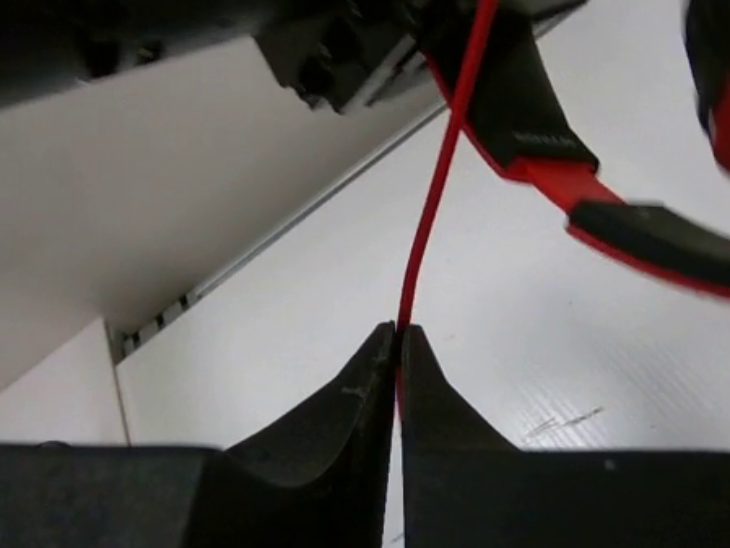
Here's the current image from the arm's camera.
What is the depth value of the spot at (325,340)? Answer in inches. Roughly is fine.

20in

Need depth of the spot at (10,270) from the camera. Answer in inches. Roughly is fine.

23in

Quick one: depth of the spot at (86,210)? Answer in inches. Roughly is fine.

23in

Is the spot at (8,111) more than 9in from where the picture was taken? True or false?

True

